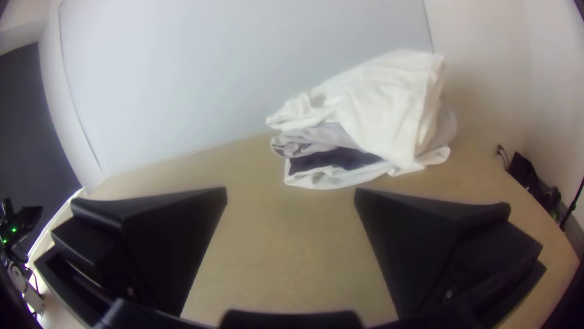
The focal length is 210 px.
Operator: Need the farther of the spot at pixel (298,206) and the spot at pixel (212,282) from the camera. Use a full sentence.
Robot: Between the spot at pixel (298,206) and the spot at pixel (212,282), the object deeper in the scene is the spot at pixel (298,206).
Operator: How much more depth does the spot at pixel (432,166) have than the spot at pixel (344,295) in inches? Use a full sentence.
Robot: From the viewpoint, the spot at pixel (432,166) is farther than the spot at pixel (344,295) by approximately 4.4 inches.
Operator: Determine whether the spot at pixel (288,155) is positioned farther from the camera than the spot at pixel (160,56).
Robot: No.
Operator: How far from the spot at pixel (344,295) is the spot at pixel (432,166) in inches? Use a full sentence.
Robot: The segment joining the spot at pixel (432,166) and the spot at pixel (344,295) has a length of 8.7 inches.
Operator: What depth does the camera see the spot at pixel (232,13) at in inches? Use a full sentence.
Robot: From the lens, the spot at pixel (232,13) is about 23.2 inches away.
